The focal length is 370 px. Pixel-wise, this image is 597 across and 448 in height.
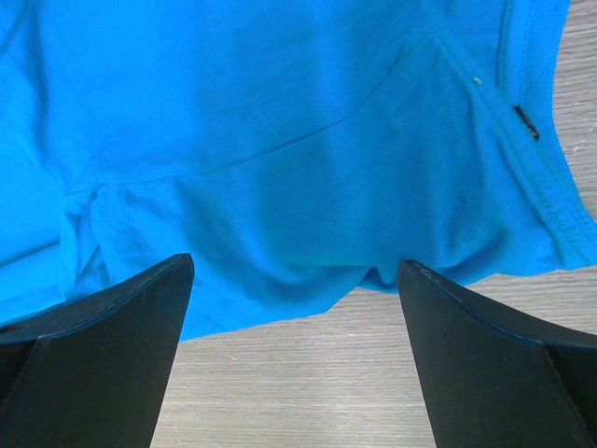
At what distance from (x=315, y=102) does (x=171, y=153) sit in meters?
0.077

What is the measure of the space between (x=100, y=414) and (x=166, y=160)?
0.426 feet

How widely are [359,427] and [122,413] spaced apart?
16.6 centimetres

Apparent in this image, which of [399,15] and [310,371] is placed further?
[310,371]

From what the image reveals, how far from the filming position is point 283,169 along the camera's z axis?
176 millimetres

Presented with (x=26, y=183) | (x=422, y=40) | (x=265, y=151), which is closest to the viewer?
(x=422, y=40)

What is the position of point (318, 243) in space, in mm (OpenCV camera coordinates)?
(9, 10, 178)

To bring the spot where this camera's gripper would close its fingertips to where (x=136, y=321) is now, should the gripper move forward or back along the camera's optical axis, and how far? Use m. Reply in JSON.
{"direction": "back", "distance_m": 0.049}

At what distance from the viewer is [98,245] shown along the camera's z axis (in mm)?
207

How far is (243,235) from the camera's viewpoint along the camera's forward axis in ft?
0.619

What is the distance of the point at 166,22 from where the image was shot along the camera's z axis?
0.166 metres

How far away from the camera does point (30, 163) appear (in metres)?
0.200

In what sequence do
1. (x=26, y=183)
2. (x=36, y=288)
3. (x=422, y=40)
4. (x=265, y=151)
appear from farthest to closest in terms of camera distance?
(x=36, y=288) → (x=26, y=183) → (x=265, y=151) → (x=422, y=40)

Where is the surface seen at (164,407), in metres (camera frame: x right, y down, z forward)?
(-0.089, 0.121, 0.239)

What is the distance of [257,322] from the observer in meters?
0.190

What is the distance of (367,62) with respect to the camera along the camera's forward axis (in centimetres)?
15.6

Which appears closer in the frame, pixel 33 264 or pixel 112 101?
pixel 112 101

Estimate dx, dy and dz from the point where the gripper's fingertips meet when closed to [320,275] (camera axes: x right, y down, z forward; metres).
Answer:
(0.013, 0.008, 0.031)

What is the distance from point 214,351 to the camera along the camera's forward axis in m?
0.218

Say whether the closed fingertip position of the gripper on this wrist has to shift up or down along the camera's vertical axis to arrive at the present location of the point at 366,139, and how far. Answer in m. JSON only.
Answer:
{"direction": "up", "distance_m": 0.056}

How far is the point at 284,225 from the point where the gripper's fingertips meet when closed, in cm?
3.6

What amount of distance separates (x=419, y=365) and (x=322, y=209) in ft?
0.267

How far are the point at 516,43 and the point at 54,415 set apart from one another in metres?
0.190

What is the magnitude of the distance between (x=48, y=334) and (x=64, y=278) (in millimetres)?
173

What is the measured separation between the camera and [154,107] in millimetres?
179

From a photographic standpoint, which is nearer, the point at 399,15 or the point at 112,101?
the point at 399,15

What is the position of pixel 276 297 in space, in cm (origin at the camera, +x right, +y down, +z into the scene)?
(-1.2, 3.7, 18.3)
